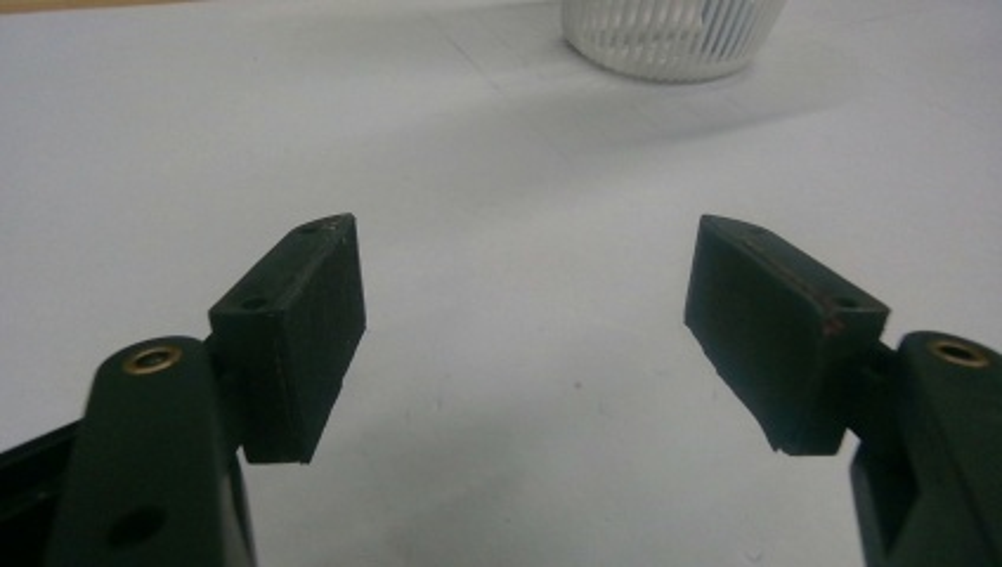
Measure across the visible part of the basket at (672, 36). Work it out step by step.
Physical span ~ 11.3 cm
Opposite edges: (568, 41), (764, 41)
Span in the image = 764 - 568 = 196 px
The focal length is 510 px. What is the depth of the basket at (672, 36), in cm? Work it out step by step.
Distance from the camera = focal length * physical span / span in the image = 510 * 11.3 / 196 = 29.4 cm
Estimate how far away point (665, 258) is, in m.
0.199
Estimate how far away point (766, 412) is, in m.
0.085
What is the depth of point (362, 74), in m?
0.272
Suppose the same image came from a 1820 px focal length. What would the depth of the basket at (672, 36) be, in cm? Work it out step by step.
Distance from the camera = focal length * physical span / span in the image = 1820 * 11.3 / 196 = 104.9 cm
